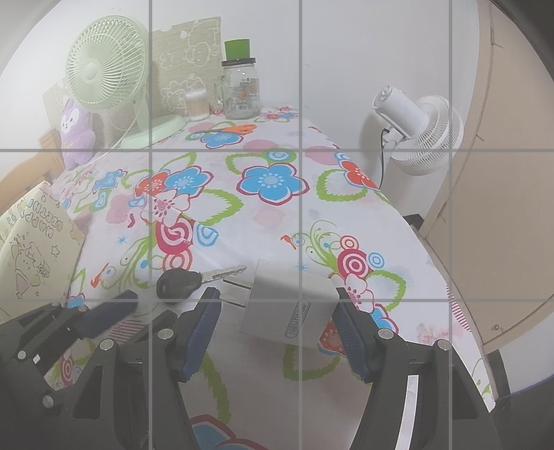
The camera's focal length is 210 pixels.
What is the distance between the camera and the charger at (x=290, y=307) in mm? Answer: about 101 millimeters
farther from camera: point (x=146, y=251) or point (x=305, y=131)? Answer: point (x=305, y=131)
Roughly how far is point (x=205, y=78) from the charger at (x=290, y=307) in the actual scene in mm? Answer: about 577 millimeters
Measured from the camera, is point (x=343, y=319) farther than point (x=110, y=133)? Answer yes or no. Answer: no
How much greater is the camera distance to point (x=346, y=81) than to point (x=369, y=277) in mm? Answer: about 334 millimeters
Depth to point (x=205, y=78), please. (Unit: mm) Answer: about 419 millimeters
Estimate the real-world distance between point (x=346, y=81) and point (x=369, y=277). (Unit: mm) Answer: about 616 millimeters
